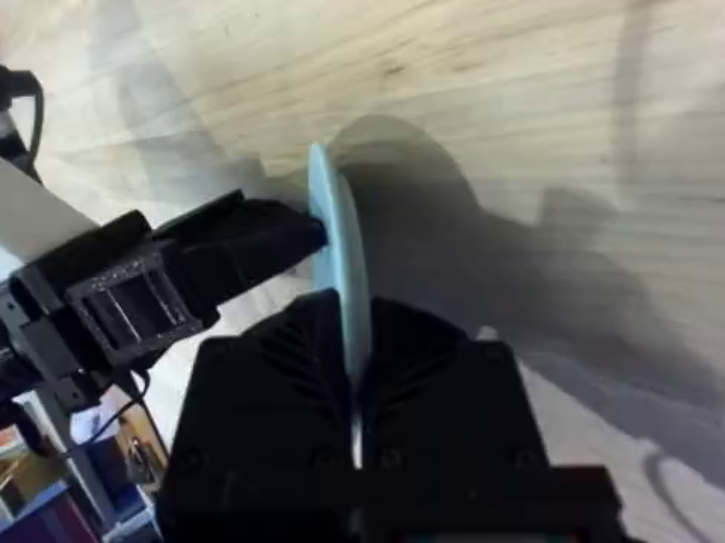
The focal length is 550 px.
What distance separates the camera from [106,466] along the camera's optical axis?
6.337 feet

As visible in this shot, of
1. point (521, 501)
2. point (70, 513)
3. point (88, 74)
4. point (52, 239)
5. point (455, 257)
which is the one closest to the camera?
point (521, 501)

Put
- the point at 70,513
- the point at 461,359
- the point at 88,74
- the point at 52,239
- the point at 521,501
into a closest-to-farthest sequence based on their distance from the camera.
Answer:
the point at 521,501, the point at 461,359, the point at 52,239, the point at 88,74, the point at 70,513

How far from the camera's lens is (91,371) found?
0.768ft

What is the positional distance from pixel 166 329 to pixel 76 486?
83.49 inches

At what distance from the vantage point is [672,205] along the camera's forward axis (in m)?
0.137

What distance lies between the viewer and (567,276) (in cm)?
17.0

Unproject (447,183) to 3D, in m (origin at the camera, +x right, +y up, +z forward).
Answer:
(0.029, 0.030, 0.188)

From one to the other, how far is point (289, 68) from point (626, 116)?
13.7cm

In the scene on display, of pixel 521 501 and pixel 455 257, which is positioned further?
pixel 455 257

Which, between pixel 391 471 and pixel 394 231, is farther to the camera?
pixel 394 231

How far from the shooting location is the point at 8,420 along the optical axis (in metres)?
0.308

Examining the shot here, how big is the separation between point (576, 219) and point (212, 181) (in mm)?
226

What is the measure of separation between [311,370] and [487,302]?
0.271 feet

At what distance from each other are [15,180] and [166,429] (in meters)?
0.586

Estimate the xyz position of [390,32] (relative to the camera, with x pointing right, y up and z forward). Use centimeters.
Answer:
(0.9, 7.7, 17.8)

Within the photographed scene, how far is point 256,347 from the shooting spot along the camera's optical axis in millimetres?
150

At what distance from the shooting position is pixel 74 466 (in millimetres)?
1810

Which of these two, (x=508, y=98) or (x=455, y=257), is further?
(x=455, y=257)

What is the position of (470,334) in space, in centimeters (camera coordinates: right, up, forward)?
(4.1, -2.4, 21.4)

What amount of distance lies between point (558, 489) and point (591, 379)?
8.5 centimetres

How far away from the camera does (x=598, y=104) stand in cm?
14.0

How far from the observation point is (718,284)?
13.8 centimetres
